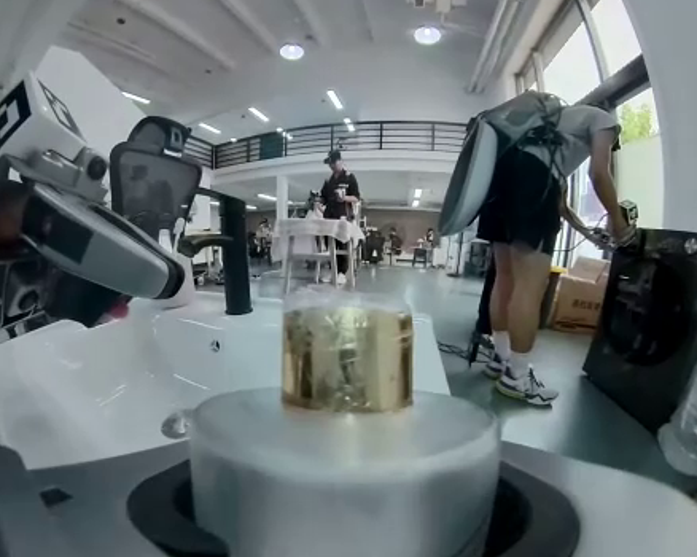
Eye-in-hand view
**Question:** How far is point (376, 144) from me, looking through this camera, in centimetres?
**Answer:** I'd estimate 601.8 cm.

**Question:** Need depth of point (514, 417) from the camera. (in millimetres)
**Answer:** Maybe 748 mm.

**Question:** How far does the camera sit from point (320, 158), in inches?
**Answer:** Estimated at 245.6 in.

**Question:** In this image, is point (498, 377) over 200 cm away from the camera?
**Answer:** no

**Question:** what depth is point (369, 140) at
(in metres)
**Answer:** Its depth is about 6.036 m.

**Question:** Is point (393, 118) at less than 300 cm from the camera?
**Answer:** no

